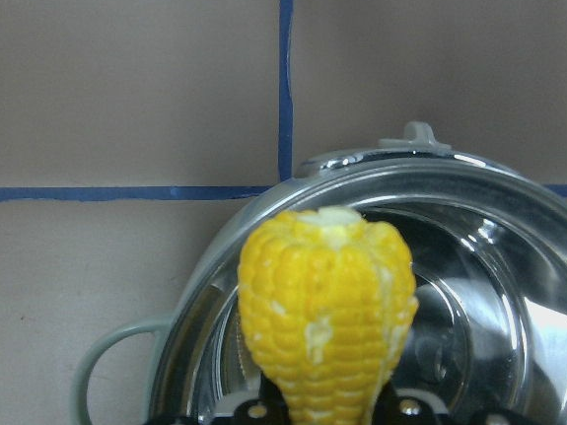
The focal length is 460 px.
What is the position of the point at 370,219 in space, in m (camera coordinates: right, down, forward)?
(0.042, 0.003, 0.220)

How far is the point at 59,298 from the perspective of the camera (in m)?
0.32

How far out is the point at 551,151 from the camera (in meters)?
0.33

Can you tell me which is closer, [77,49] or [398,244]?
[398,244]

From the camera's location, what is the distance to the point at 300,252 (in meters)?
0.12

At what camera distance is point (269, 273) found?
12.2 cm

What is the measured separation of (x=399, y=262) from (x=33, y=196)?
27.4cm

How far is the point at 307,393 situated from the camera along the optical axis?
0.12 m

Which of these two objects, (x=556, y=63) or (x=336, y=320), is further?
(x=556, y=63)

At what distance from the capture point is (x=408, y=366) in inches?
10.72

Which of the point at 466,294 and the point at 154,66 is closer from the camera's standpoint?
the point at 466,294

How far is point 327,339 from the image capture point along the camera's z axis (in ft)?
0.39

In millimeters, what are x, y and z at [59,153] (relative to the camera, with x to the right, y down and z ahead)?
(-152, -40, 309)

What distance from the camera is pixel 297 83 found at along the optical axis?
0.32 meters

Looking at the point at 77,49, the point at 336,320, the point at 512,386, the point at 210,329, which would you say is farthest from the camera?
the point at 77,49

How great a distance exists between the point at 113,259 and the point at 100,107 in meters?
0.10

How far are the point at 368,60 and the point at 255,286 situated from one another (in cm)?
24.1

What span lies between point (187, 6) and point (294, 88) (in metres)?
0.09

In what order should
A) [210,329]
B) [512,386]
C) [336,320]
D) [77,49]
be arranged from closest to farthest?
[336,320], [210,329], [512,386], [77,49]

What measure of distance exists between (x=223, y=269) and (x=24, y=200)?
20.6cm

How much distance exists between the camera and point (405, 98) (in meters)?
0.32

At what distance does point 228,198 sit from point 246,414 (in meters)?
0.21

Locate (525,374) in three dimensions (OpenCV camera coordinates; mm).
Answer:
(136, 91, 257)
